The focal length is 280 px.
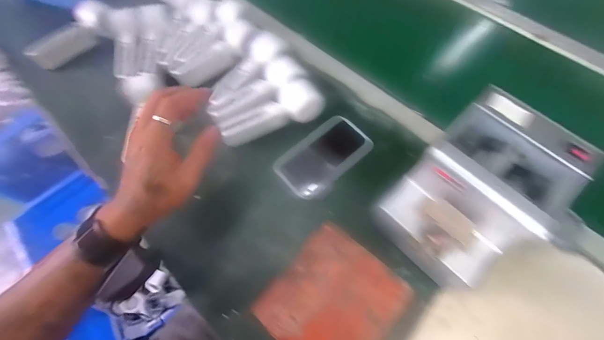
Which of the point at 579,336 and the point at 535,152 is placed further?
the point at 579,336

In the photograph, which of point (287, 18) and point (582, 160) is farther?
point (287, 18)

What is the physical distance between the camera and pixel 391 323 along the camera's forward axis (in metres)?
0.315

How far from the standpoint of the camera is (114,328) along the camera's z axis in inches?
28.35

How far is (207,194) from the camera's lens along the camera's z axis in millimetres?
438

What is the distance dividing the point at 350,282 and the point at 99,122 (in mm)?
624

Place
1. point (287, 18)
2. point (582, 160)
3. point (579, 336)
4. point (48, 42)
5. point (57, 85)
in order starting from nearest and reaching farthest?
point (582, 160)
point (579, 336)
point (48, 42)
point (57, 85)
point (287, 18)

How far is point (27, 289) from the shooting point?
0.283m

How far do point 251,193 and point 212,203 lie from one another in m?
0.070

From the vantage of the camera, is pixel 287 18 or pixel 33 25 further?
pixel 287 18

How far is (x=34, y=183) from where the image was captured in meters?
0.960

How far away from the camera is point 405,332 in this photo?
0.346 metres

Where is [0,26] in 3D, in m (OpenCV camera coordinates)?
(-0.476, -0.226, 0.444)

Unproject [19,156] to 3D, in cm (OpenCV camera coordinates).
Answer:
(-83.4, -4.1, 82.9)

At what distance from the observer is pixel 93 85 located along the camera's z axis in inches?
21.25

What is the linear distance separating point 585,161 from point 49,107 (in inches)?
31.25

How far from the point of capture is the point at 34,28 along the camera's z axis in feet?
1.732

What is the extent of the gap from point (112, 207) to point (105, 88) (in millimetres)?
382

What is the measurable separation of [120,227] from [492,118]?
1.344 feet

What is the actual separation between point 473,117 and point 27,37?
76.8 cm

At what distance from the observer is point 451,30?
803 mm

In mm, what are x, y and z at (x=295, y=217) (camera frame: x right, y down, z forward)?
(-13, 93, 551)

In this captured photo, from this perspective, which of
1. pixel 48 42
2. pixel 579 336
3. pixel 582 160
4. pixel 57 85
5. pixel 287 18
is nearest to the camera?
pixel 582 160
